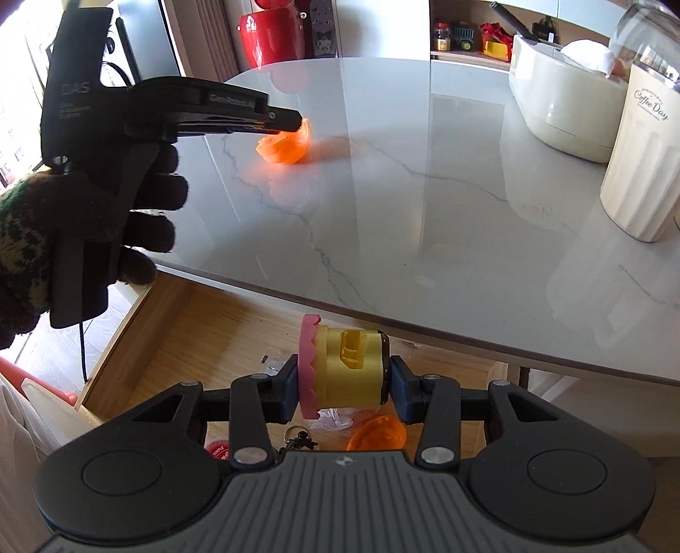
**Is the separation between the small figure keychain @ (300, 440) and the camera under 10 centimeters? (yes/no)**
no

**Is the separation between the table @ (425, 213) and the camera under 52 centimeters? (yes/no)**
yes

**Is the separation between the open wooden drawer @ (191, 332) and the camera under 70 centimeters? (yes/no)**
yes

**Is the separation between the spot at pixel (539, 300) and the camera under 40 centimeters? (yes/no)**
yes

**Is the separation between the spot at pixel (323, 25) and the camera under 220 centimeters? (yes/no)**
yes

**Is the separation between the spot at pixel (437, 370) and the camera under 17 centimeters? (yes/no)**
no

